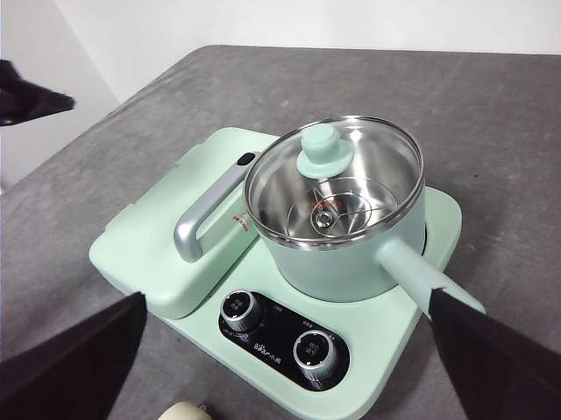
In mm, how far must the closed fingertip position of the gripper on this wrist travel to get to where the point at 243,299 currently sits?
248

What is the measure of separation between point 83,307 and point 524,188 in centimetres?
55.8

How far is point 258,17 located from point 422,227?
0.732 meters

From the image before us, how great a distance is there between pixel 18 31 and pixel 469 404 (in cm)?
149.7

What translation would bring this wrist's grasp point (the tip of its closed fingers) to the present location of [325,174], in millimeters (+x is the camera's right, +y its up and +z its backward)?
(29, 56, -185)

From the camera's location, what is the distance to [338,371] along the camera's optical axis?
0.310 metres

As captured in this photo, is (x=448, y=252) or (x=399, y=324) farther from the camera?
(x=448, y=252)

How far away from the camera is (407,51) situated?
28.98 inches

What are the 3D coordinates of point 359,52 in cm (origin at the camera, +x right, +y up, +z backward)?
(14.3, 31.0, -78.6)

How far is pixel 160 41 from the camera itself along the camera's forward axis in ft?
3.752

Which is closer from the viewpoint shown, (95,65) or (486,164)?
(486,164)

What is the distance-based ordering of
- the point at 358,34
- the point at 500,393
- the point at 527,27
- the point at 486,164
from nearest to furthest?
the point at 500,393 < the point at 486,164 < the point at 527,27 < the point at 358,34

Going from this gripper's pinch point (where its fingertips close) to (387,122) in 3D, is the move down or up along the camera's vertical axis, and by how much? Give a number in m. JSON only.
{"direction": "up", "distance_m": 0.105}

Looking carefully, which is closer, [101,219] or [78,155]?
[101,219]

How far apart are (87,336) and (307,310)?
0.280 m

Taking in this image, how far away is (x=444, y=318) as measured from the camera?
11.0 cm

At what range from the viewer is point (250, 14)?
0.901 m

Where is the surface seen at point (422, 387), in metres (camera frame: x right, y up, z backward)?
(0.116, -0.153, -0.340)

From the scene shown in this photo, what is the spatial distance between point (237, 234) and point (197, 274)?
0.059 m

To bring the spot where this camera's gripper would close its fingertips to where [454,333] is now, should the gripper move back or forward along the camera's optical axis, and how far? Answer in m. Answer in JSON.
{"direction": "back", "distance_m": 0.019}

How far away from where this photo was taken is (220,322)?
1.214 feet

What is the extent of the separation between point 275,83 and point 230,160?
14.21 inches

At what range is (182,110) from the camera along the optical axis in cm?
82.9

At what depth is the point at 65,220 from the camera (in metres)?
0.667

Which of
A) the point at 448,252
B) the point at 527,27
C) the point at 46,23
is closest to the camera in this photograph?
the point at 448,252

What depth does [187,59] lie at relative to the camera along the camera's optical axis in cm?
102.4

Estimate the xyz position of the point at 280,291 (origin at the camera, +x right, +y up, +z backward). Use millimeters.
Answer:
(-6, -80, -379)
